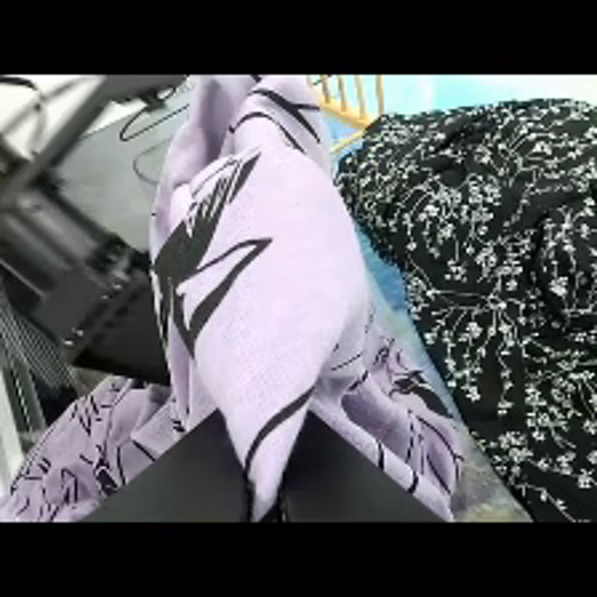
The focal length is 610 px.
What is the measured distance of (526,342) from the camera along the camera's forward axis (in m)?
0.464

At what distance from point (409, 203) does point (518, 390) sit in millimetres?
189

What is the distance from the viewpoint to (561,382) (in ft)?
1.461

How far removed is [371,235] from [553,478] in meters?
0.263

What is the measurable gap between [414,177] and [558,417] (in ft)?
0.796

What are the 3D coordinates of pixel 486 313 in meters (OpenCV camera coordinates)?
(0.182, -0.015, 0.490)

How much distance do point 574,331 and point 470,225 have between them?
120 millimetres

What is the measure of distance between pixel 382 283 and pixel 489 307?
12.3 cm

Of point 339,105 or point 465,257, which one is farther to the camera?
point 339,105

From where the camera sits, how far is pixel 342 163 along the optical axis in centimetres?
63.8

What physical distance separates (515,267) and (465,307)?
0.049 m

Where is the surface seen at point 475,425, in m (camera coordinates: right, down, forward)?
(0.162, 0.070, 0.457)

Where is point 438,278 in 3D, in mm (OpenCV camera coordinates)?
(153, -45, 522)

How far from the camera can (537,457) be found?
0.424 m

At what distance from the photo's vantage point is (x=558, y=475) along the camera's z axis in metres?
0.412

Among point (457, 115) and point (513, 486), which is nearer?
point (513, 486)

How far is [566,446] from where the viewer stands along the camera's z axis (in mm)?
421

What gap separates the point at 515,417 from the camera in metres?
0.445

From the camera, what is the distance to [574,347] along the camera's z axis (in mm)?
451

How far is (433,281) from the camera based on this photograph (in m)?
0.524
